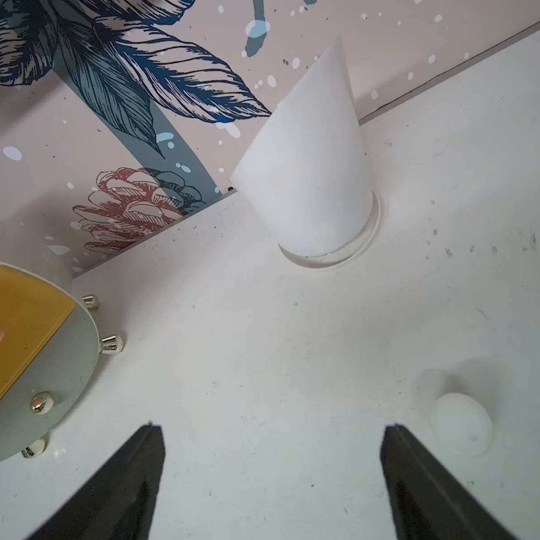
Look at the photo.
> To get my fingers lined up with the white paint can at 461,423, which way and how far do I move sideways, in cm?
11.7 cm right
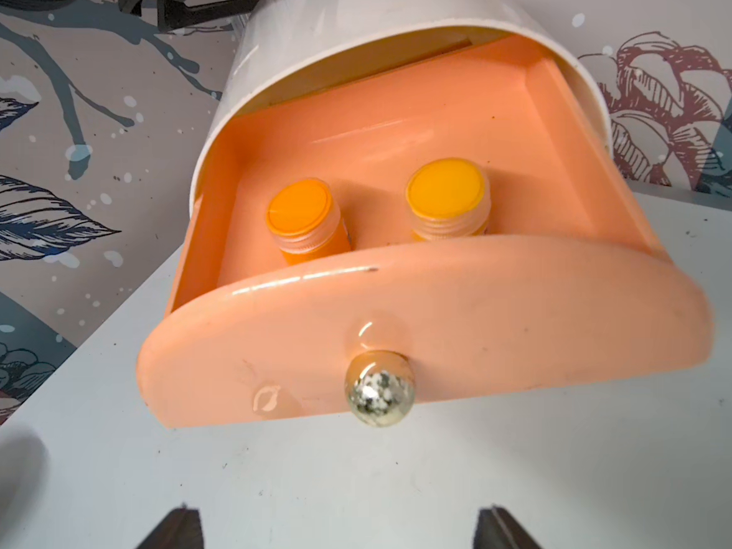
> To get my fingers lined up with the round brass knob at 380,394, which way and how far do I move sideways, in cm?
1.3 cm right
